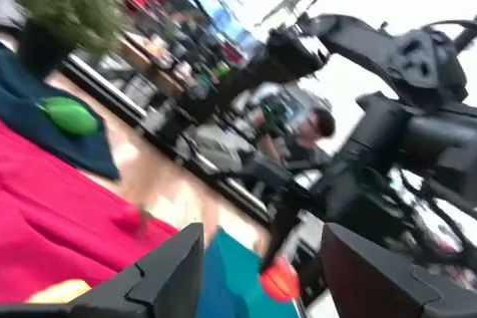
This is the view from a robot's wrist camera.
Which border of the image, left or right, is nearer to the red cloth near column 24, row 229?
left
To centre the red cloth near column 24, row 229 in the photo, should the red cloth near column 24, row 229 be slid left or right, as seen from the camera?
right
